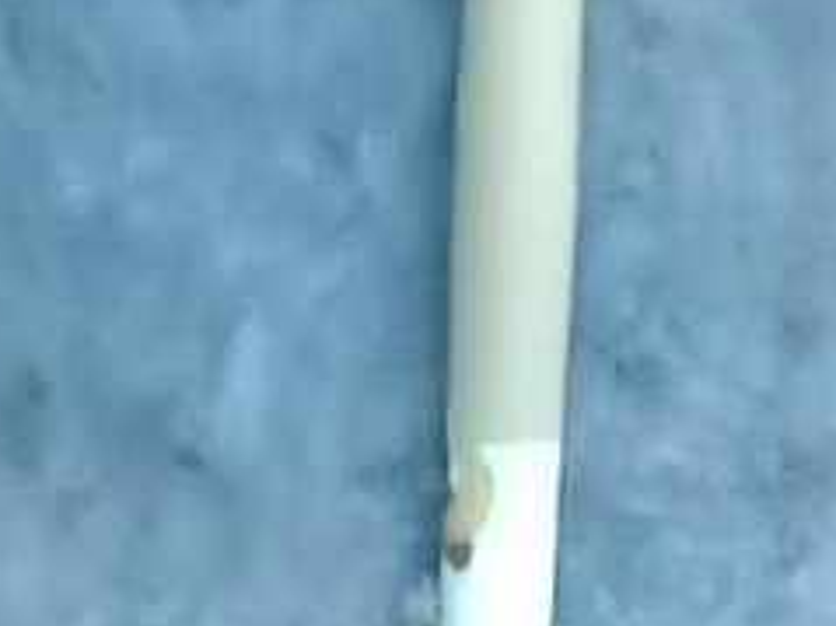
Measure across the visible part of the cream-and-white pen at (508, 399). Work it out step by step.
Real span ~ 1.1 cm
Edge pixels: (445, 396), (563, 403)
Span in the image = sqrt((563 - 445)**2 + (403 - 396)**2) = 118 px
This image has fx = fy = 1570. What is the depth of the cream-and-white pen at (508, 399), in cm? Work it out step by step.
Distance from the camera = focal length * real span / span in the image = 1570 * 1.1 / 118 = 14.6 cm
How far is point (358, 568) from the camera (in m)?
0.162
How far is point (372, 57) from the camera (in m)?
0.142
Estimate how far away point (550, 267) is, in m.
0.145
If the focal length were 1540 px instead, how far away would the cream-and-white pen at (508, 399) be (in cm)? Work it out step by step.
Distance from the camera = focal length * real span / span in the image = 1540 * 1.1 / 118 = 14.4 cm
